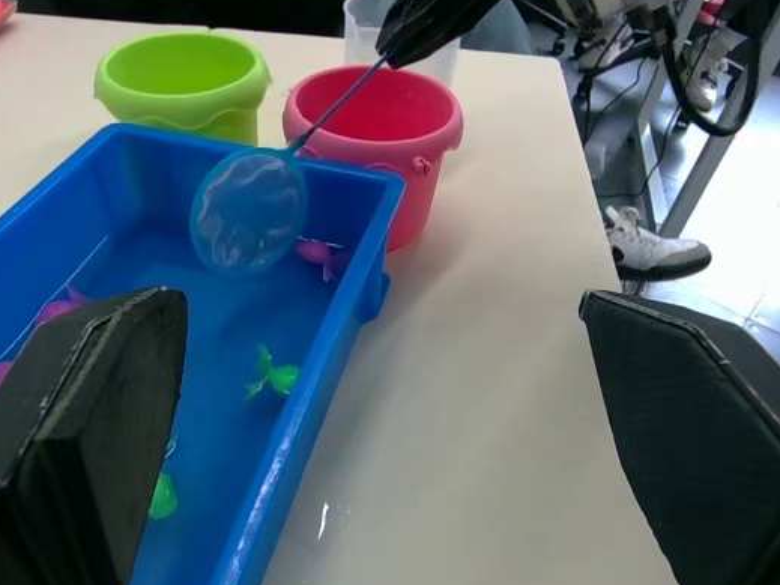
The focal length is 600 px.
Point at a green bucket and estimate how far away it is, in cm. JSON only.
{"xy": [205, 98], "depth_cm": 38.4}
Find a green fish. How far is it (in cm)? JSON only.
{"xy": [271, 376], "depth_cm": 32.5}
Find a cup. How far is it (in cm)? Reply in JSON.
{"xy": [402, 121], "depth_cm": 41.3}
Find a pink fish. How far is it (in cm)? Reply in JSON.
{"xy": [314, 250], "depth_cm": 37.3}
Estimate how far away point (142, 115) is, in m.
0.389
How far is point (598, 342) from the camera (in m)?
0.095
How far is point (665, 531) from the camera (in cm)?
7.8
